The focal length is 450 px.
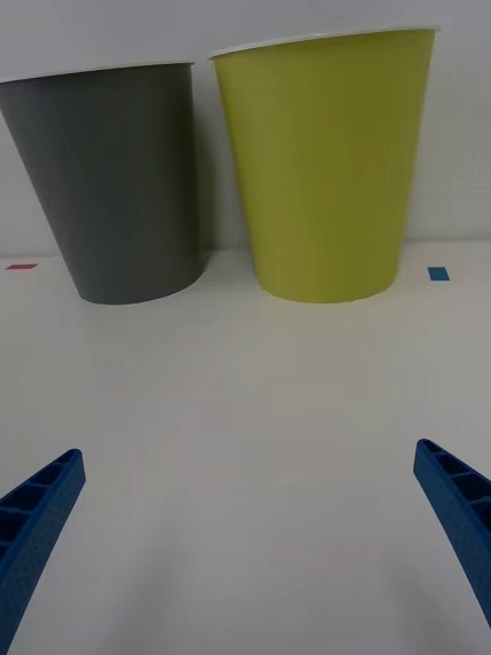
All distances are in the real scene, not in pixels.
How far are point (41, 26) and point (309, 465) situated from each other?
0.556m

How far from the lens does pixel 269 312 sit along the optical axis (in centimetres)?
45.2

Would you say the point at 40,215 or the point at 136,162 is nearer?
the point at 136,162

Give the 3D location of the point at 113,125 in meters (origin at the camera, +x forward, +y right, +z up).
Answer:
(0.394, -0.116, 0.178)

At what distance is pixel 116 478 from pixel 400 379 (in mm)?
211

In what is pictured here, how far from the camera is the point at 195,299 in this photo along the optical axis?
0.494 meters

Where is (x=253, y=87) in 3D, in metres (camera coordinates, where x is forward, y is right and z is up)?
(0.365, 0.007, 0.196)

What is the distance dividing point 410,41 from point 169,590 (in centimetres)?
40.1

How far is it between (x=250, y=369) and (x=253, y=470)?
0.355 ft

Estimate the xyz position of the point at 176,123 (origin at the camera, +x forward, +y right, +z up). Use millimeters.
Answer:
(439, -67, 201)

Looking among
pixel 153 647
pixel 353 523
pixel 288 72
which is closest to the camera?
pixel 153 647

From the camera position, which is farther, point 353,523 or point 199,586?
point 353,523

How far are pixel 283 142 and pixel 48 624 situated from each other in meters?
0.362

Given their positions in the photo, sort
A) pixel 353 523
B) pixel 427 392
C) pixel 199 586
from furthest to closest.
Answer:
pixel 427 392 → pixel 353 523 → pixel 199 586

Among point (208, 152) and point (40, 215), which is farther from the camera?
point (40, 215)

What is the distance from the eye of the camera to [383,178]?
39.5cm

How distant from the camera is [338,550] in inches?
8.71

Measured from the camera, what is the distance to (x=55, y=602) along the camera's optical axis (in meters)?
0.212

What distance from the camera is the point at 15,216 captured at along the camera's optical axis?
2.134 ft

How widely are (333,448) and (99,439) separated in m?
0.160

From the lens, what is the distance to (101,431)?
318mm

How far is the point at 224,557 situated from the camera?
224mm

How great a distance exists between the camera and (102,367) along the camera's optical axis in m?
0.391
